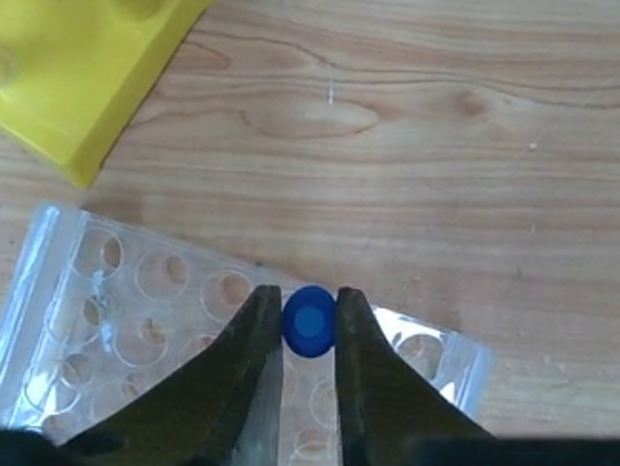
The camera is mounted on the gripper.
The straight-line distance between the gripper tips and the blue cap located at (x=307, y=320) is 1.0 cm.
